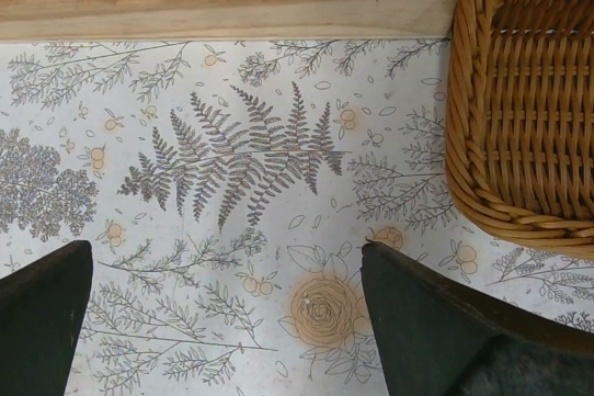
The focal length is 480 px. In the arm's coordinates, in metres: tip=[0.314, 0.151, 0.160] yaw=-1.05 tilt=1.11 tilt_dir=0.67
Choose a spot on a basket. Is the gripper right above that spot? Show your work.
Basket: at (567, 112)
Where the gripper would land: (299, 271)
Error right in the image ~ 0.154 m
Error up in the image ~ 0.086 m
Image right, in the arm's axes = (cos(yaw), sin(yaw)) = (cos(-1.05), sin(-1.05)) = (0.498, -0.867)
Image up, in the arm's axes = (-sin(yaw), cos(yaw)) = (0.867, 0.498)
Move = error right * image right + error up * image up = 0.154 * (0.498, -0.867) + 0.086 * (0.867, 0.498) = (0.151, -0.091) m
New position = tip + move = (0.314, 0.151) + (0.151, -0.091) = (0.465, 0.060) m
Distance to move = sqrt(0.151**2 + (-0.091)**2) = 0.176 m
Lined up (within 0.02 m)? 0.176 >= 0.02, so no
